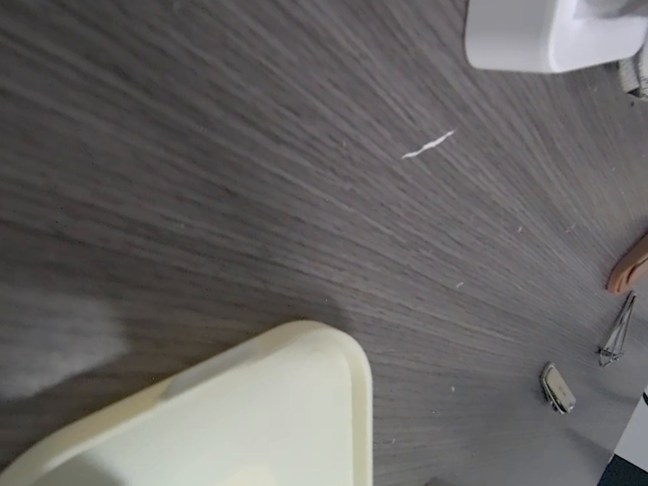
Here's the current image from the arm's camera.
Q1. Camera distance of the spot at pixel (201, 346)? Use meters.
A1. 0.096 m

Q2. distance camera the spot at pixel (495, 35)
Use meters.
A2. 0.128 m

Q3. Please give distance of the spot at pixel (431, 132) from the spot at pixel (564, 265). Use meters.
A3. 0.157 m

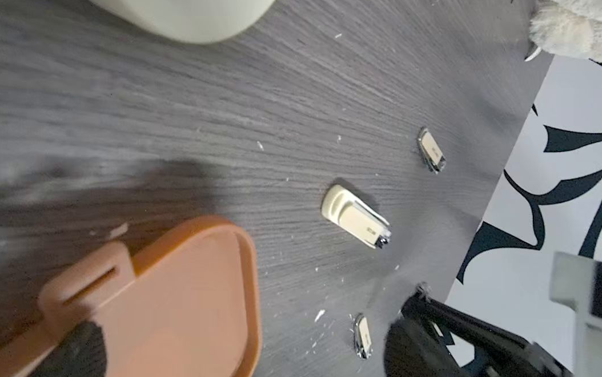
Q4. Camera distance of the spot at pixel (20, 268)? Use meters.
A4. 0.092 m

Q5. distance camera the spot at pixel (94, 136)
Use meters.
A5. 0.093 m

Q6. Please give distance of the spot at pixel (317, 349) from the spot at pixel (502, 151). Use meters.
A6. 0.451 m

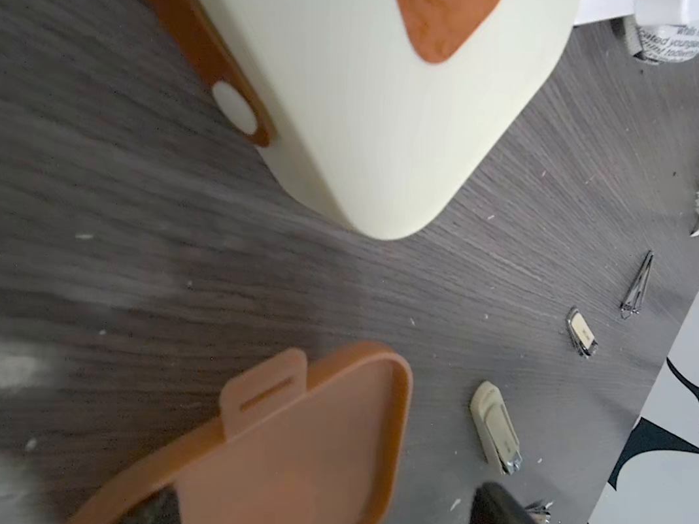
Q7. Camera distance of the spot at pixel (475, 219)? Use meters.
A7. 0.190 m

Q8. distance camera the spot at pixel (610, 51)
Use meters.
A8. 0.226 m

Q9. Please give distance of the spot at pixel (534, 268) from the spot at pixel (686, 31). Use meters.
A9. 0.115 m

